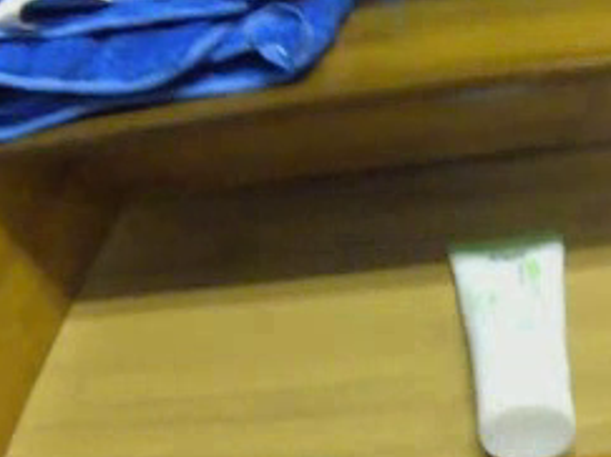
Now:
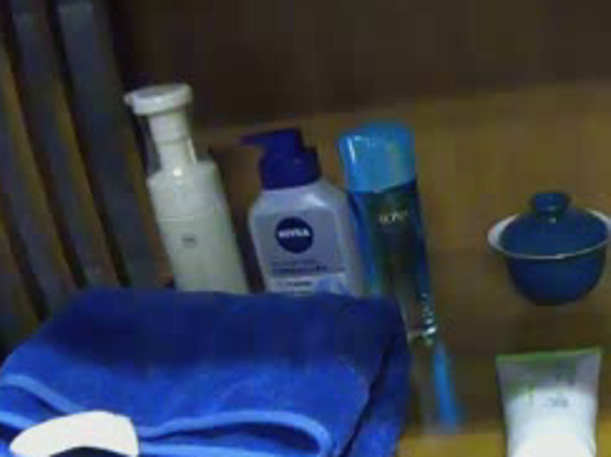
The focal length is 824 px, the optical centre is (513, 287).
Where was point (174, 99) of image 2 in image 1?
out of view
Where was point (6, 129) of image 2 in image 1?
out of view
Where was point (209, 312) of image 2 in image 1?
out of view
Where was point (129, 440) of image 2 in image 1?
out of view
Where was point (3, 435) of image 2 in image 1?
out of view
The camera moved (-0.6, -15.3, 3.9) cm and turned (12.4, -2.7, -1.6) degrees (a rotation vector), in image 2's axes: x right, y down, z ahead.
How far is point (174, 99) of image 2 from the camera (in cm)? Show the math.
Same point in image 1: out of view, so can't triangulate
Estimated depth ≈ 41.9 cm
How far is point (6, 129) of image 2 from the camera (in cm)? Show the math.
Same point in image 1: out of view, so can't triangulate
Estimated depth ≈ 39.0 cm
